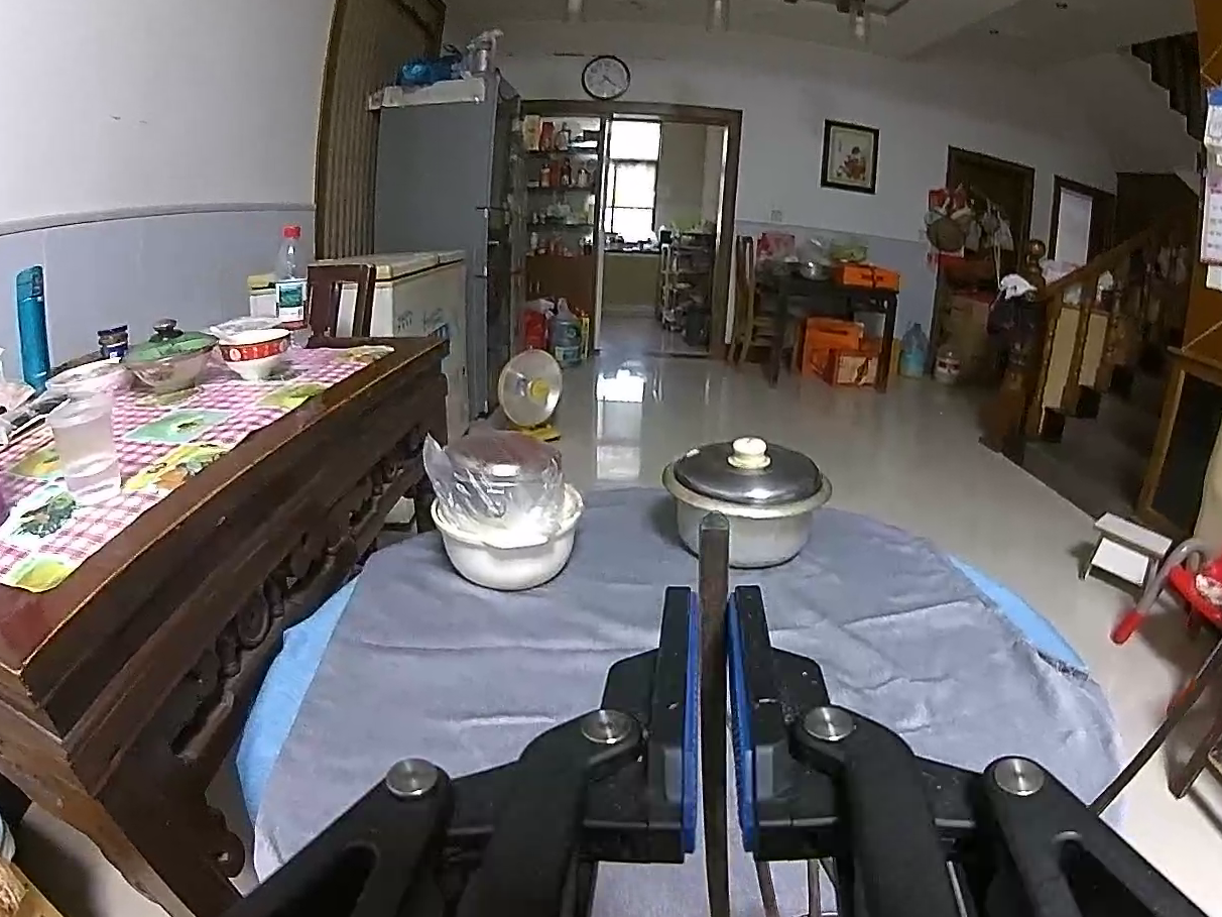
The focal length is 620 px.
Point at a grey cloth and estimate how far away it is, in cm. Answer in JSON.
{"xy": [448, 670], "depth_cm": 54.1}
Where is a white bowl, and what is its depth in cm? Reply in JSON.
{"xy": [492, 565], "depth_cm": 66.2}
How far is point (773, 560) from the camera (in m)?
0.786
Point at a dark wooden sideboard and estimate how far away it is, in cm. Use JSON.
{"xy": [212, 579], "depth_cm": 40.1}
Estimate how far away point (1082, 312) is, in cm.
298.6
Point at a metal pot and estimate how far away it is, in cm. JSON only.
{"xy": [766, 487], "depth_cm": 76.4}
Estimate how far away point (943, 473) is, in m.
2.881
